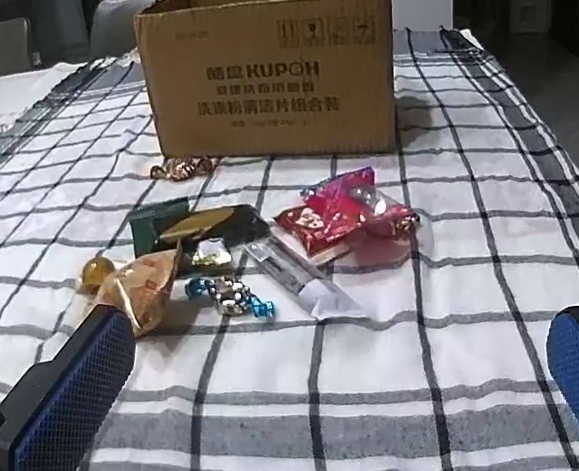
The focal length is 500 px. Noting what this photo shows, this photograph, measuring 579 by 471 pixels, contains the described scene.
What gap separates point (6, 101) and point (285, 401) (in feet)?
2.608

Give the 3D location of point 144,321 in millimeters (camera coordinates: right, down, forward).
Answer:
(-85, 52, 285)

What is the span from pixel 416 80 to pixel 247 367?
0.467m

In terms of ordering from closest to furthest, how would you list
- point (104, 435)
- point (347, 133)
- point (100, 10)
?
point (104, 435) → point (347, 133) → point (100, 10)

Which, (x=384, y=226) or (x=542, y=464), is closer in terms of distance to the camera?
(x=542, y=464)

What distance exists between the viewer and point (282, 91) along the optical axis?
43.4 centimetres

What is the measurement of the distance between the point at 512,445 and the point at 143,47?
1.390 feet

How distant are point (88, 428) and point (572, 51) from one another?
138.05 inches

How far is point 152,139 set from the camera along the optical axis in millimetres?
551

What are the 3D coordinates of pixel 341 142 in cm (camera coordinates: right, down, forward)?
(4.8, -8.5, 45.7)

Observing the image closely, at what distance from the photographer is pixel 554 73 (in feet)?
8.198

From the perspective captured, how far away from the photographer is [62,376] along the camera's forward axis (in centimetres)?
8.4

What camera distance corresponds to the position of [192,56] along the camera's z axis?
425 millimetres

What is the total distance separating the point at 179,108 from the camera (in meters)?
0.462

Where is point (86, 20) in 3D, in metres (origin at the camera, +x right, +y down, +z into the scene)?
(-0.816, -0.802, 1.730)

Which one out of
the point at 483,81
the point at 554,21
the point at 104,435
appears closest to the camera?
the point at 104,435

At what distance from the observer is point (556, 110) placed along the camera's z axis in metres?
2.102

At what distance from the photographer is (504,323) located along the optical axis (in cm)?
27.5

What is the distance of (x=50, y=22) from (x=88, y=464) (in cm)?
200.5

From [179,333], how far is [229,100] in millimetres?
232

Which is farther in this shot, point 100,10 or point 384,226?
point 100,10

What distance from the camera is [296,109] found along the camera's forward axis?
44.4 cm

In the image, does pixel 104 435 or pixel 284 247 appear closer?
pixel 104 435
